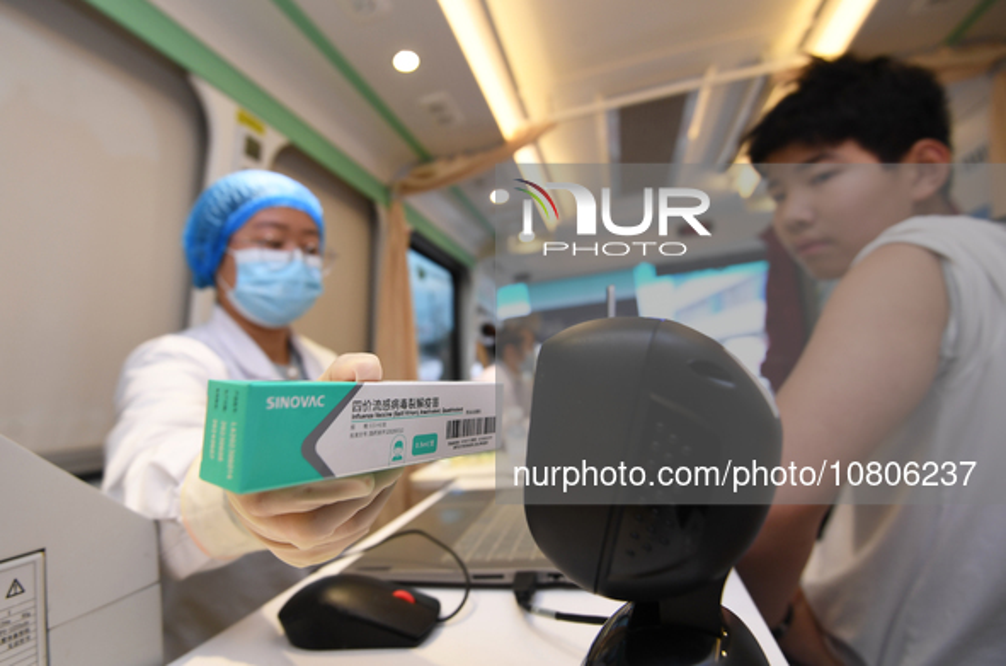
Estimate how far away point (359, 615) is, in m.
0.397
